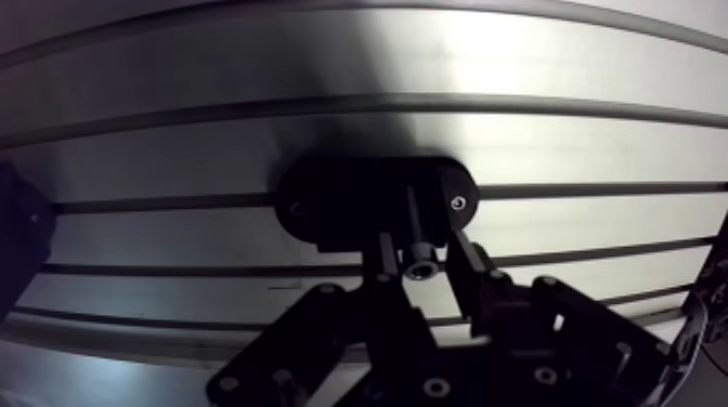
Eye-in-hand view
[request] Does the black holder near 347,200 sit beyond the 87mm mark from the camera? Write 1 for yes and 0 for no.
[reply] 1
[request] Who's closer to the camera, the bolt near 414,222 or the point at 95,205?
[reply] bolt near 414,222
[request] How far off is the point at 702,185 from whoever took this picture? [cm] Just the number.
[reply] 21.8
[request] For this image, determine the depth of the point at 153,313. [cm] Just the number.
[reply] 26.4
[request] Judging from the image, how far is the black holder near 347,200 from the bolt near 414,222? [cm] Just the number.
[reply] 3.5
